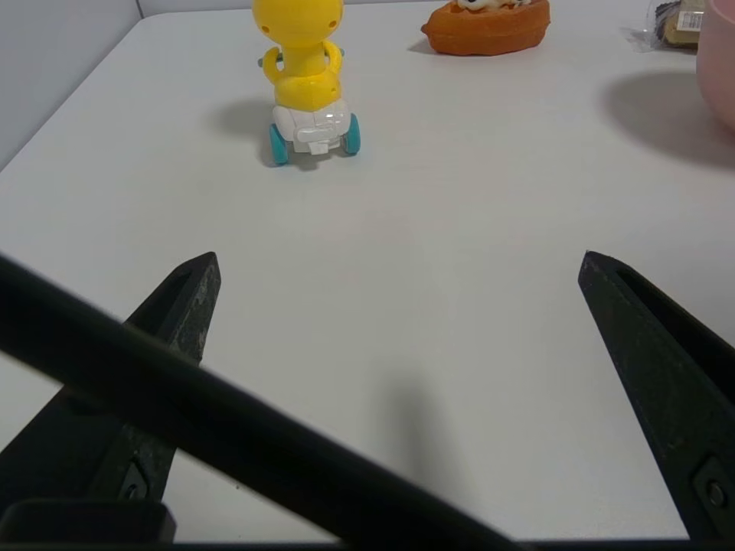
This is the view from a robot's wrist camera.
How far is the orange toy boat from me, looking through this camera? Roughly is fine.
42 centimetres
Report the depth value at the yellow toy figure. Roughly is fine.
30 centimetres
